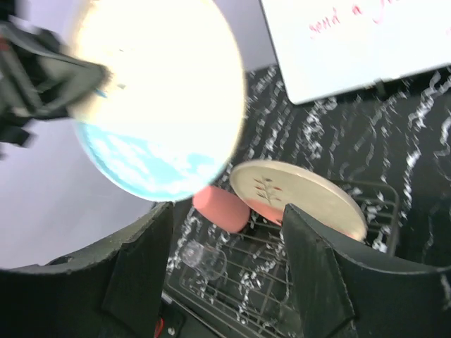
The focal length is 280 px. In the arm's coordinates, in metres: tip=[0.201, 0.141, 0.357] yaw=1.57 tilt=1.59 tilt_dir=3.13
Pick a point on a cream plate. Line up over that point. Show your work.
Cream plate: at (266, 184)
Where the gripper would land: (400, 324)
Gap right in the picture ≈ -0.076 m
Gap up in the picture ≈ 0.167 m
Picture right, in the arm's axes = (cos(yaw), sin(yaw)) = (cos(1.57), sin(1.57)) = (0.001, 1.000)
Picture up, in the arm's axes = (-sin(yaw), cos(yaw)) = (-1.000, 0.001)
Move = gap right × picture right + gap up × picture up = -0.076 × (0.001, 1.000) + 0.167 × (-1.000, 0.001) = (-0.167, -0.076) m
New position = tip + move = (0.201, 0.141) + (-0.167, -0.076) = (0.034, 0.065) m
Distance to move = √((-0.167)² + (-0.076)²) = 0.183 m
Lined up to begin with (within 0.02 m)? 0.183 ≥ 0.02, so no
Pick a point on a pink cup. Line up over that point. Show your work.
Pink cup: at (223, 208)
Where the gripper would land: (400, 324)
Gap right in the picture ≈ -0.218 m
Gap up in the picture ≈ 0.222 m
Picture right, in the arm's axes = (cos(yaw), sin(yaw)) = (cos(1.57), sin(1.57)) = (0.001, 1.000)
Picture up, in the arm's axes = (-sin(yaw), cos(yaw)) = (-1.000, 0.001)
Move = gap right × picture right + gap up × picture up = -0.218 × (0.001, 1.000) + 0.222 × (-1.000, 0.001) = (-0.222, -0.218) m
New position = tip + move = (0.201, 0.141) + (-0.222, -0.218) = (-0.021, -0.077) m
Distance to move = √((-0.222)² + (-0.218)²) = 0.311 m
Lined up to begin with (within 0.02 m)? 0.311 ≥ 0.02, so no
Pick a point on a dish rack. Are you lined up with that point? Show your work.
Dish rack: at (249, 303)
Where the gripper would land: (400, 324)
Gap right in the picture ≈ -0.235 m
Gap up in the picture ≈ 0.070 m
Picture right, in the arm's axes = (cos(yaw), sin(yaw)) = (cos(1.57), sin(1.57)) = (0.001, 1.000)
Picture up, in the arm's axes = (-sin(yaw), cos(yaw)) = (-1.000, 0.001)
Move = gap right × picture right + gap up × picture up = -0.235 × (0.001, 1.000) + 0.070 × (-1.000, 0.001) = (-0.070, -0.235) m
New position = tip + move = (0.201, 0.141) + (-0.070, -0.235) = (0.131, -0.094) m
Distance to move = √((-0.070)² + (-0.235)²) = 0.245 m
Lined up (within 0.02 m)? 0.245 ≥ 0.02, so no
